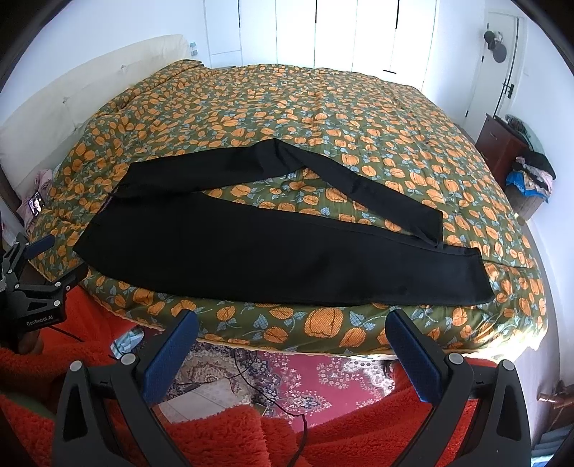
Q: Give me the range from the camera to the patterned rug at pixel column 287, row 369.
A: 26.1 inches
Q: how far the patterned rug at pixel column 287, row 369 from the surface at column 124, row 194
A: 28.8 inches
Q: Between the surface at column 226, row 369 and the surface at column 240, row 292, what's the distance?
A: 20.0 inches
Q: How far does the camera sit from the surface at column 226, row 369?
A: 25.9 inches
